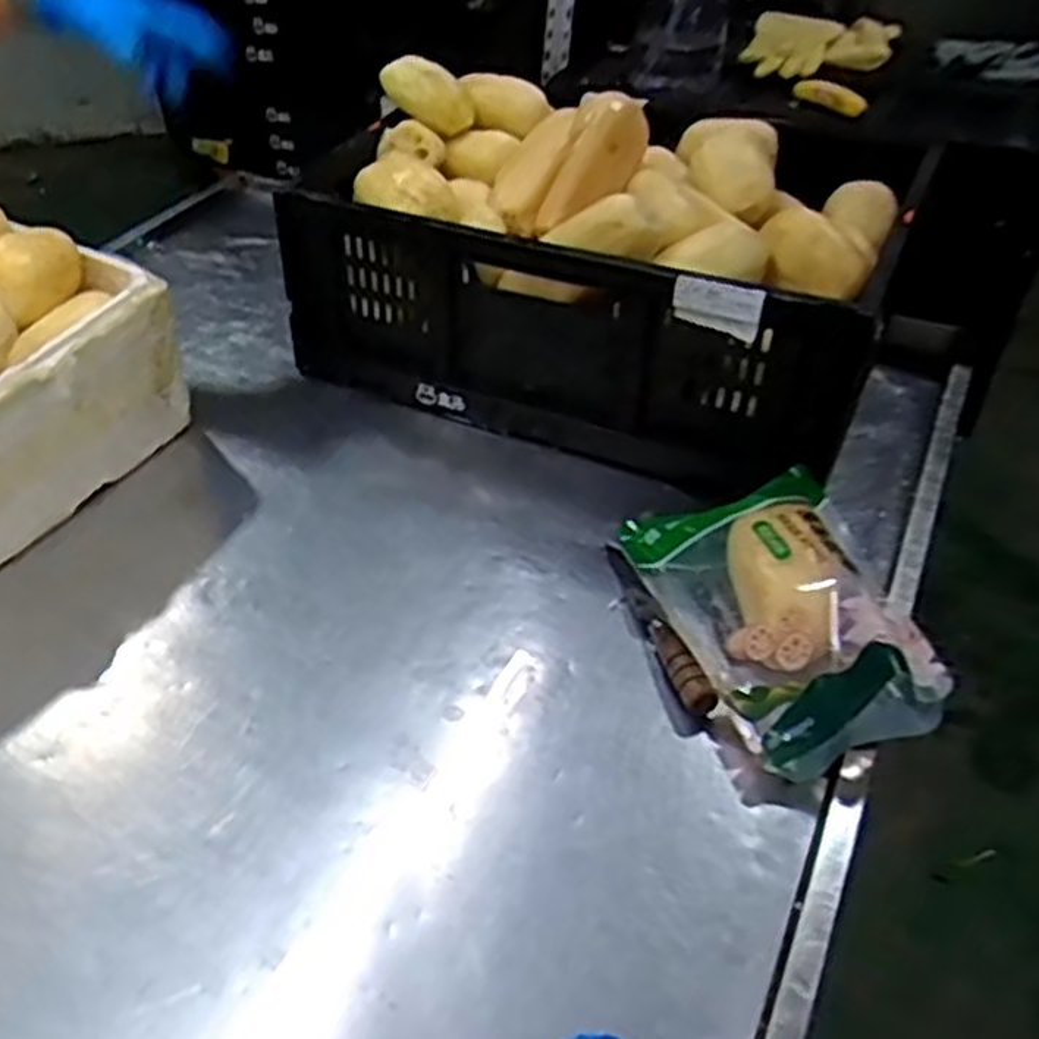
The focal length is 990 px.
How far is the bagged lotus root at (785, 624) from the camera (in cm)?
82.1
